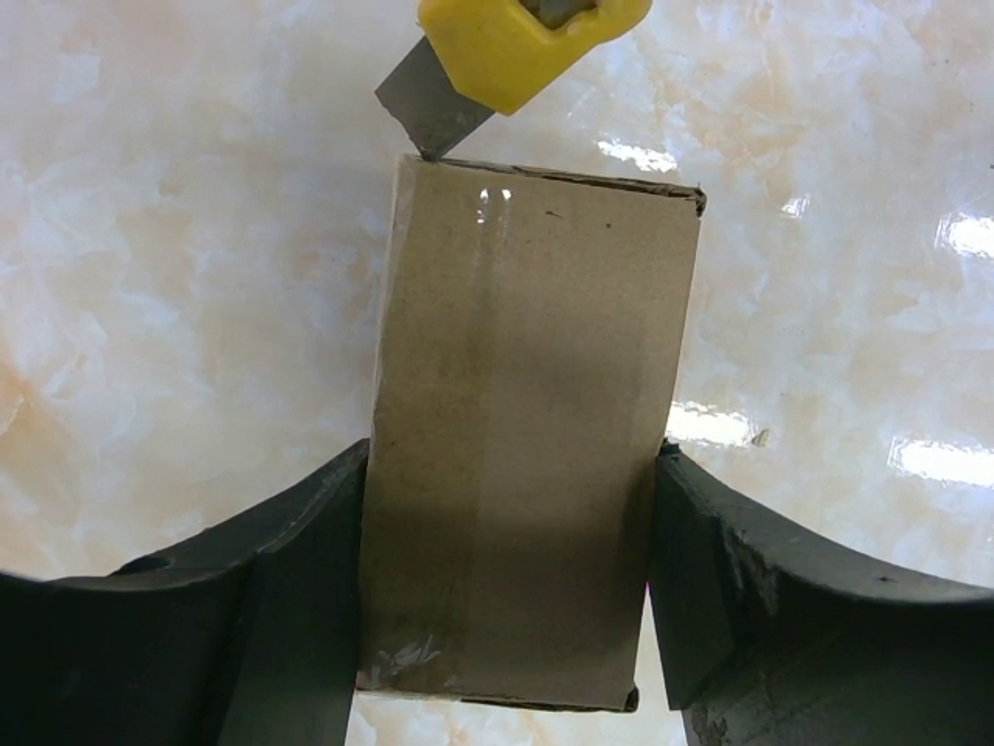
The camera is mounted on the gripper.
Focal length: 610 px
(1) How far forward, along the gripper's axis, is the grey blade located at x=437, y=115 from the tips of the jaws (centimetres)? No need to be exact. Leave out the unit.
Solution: 2
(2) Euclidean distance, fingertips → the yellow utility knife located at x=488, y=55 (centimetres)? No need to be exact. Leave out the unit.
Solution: 9
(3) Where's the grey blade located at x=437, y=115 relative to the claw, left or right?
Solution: left
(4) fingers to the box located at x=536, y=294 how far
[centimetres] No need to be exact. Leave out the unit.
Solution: 5
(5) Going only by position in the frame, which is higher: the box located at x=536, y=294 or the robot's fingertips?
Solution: the box located at x=536, y=294
